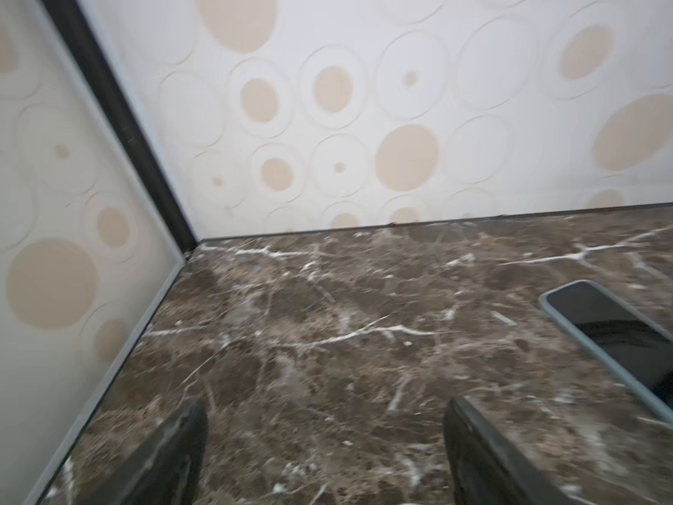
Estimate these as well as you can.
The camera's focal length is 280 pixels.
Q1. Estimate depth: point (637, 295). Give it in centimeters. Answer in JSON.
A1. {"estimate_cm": 35.3}

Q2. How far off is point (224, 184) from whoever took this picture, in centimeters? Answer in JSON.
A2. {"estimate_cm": 50.7}

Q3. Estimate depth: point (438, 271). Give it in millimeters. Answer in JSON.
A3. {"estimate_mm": 415}

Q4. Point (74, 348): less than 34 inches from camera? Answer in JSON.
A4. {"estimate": true}

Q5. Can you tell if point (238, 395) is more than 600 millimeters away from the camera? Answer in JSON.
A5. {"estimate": false}

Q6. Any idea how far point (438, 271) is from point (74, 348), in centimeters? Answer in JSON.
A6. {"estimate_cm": 49.7}

